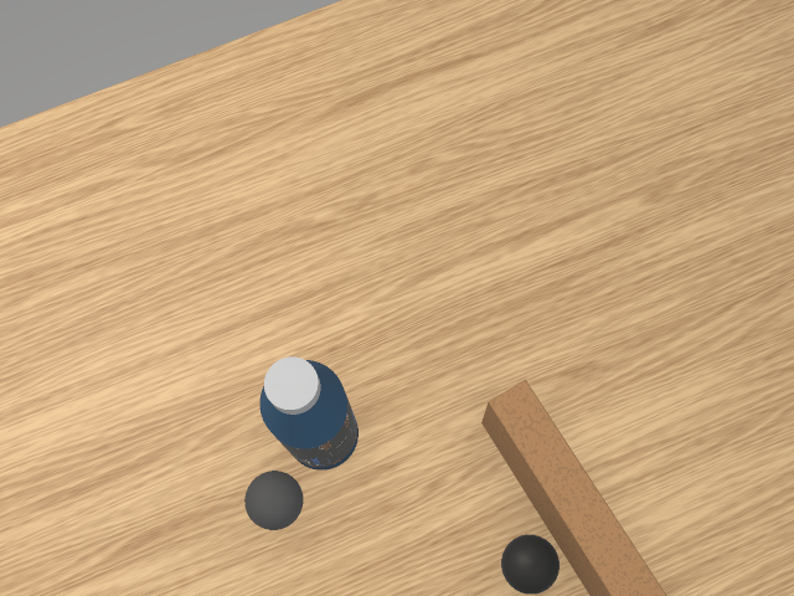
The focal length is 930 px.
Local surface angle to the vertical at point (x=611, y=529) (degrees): 90°
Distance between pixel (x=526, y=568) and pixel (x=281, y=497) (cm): 17cm
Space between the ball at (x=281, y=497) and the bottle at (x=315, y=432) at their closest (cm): 1cm
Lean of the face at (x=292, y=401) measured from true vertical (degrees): 89°
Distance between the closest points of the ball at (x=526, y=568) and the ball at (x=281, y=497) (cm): 14cm
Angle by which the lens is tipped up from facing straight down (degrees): 18°
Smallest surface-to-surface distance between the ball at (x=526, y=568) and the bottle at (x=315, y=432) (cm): 12cm
